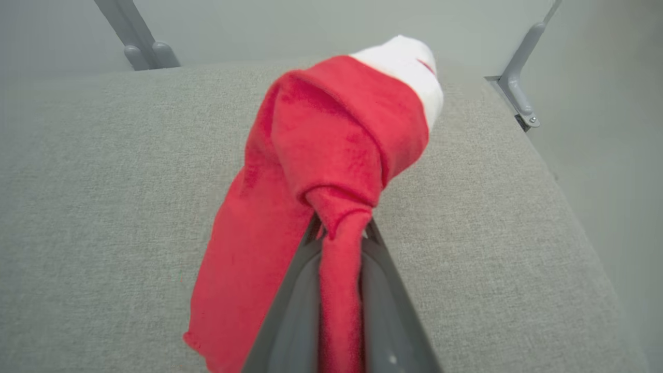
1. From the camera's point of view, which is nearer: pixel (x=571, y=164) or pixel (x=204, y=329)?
Pixel (x=204, y=329).
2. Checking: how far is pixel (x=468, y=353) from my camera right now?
Approximately 0.163 m.
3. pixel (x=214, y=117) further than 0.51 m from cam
Nope.
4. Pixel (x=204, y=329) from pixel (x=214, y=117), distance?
Approximately 0.202 m.
